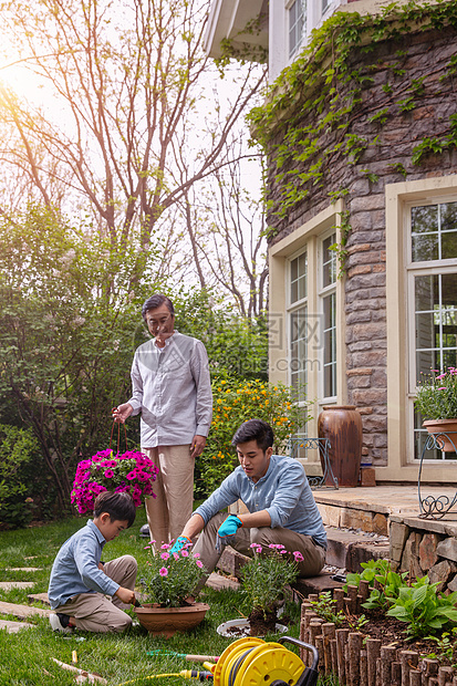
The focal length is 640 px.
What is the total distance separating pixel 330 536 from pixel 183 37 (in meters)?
10.8

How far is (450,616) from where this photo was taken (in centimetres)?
207

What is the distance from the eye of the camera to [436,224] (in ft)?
18.2

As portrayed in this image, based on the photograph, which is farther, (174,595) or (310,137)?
(310,137)

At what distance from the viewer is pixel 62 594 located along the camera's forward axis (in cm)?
292

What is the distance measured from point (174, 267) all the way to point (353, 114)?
9.53 meters

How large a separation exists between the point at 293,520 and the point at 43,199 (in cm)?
1192

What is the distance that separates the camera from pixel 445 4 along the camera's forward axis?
17.4 ft

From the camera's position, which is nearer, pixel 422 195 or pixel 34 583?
pixel 34 583

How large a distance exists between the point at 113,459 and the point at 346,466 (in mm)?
2458

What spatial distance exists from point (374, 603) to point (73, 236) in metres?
5.85

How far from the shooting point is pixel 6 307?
674cm

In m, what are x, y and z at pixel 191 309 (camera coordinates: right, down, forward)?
(-0.48, -0.44, 8.34)

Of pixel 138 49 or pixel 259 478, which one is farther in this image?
pixel 138 49

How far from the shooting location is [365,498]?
161 inches

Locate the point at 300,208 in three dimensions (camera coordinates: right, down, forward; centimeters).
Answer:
(77, -143, 683)

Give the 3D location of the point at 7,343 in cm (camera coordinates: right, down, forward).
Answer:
(-235, 1, 681)

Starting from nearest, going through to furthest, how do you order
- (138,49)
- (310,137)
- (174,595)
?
(174,595)
(310,137)
(138,49)

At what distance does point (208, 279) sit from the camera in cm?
1545

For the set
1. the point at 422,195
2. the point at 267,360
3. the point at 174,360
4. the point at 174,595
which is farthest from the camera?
the point at 267,360

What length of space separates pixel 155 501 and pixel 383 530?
1.35 metres

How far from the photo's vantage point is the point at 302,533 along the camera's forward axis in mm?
3246

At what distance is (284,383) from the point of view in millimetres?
7328
